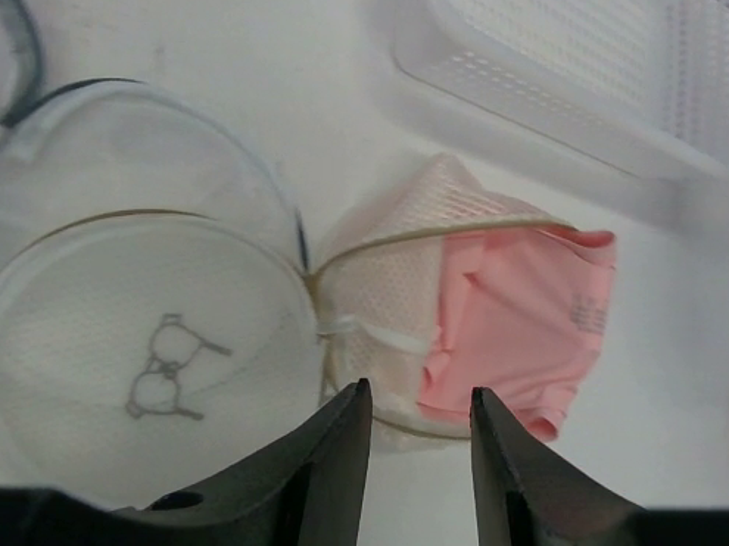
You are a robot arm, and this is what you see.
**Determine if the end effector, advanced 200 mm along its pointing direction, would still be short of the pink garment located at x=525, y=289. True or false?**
false

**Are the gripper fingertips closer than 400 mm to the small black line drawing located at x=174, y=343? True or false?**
true

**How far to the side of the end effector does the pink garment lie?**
52 mm to the right

